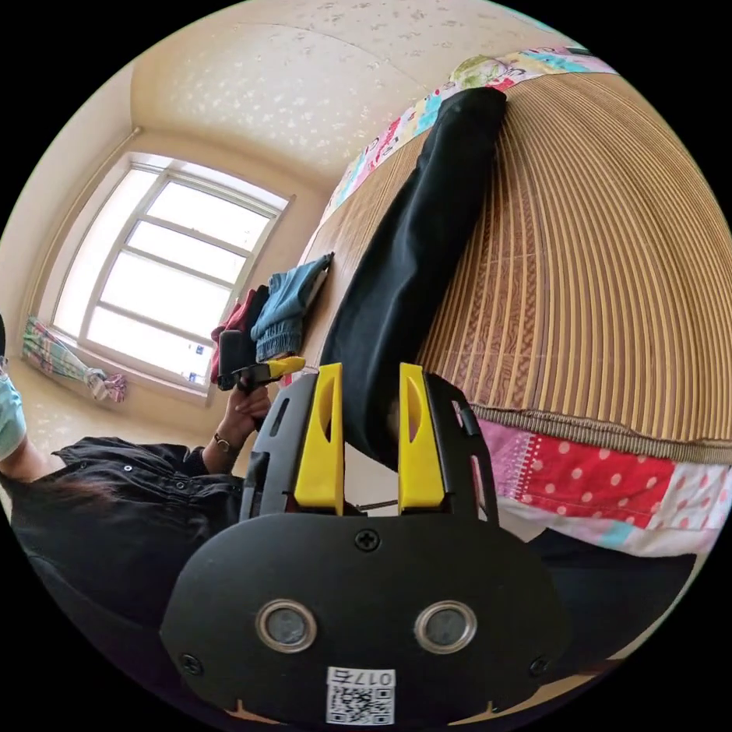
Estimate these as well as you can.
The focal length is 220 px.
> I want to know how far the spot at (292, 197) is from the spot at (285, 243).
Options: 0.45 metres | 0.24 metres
0.45 metres
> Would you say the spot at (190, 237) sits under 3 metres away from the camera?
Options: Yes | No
Yes
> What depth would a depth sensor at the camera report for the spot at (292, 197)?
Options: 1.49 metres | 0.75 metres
1.49 metres
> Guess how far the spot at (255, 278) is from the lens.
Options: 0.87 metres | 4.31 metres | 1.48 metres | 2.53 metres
1.48 metres
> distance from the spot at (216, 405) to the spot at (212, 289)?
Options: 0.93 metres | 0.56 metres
0.93 metres
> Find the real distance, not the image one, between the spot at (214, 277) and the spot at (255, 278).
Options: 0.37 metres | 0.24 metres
0.37 metres
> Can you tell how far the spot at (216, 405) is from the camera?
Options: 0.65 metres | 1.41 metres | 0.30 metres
1.41 metres
